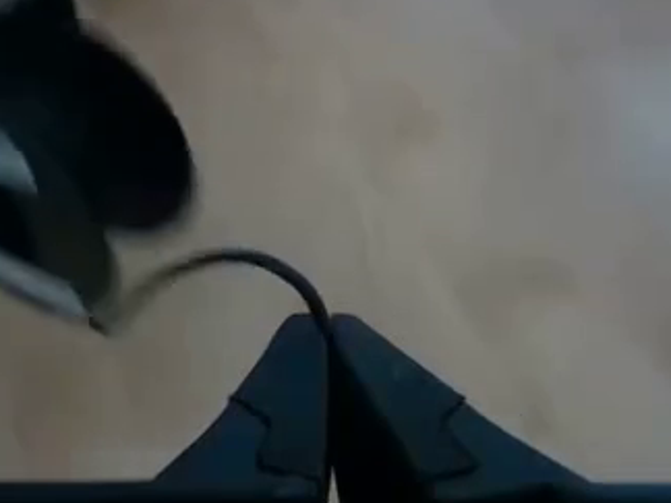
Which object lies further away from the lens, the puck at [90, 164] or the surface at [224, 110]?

The surface at [224, 110].

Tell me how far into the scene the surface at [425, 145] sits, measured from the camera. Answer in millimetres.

311 mm.

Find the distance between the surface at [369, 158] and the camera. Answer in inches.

12.2 in.

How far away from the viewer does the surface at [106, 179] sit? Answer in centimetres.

14.2 cm.

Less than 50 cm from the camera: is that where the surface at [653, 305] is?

Yes.

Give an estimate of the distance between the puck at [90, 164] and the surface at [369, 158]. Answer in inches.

7.2 in.

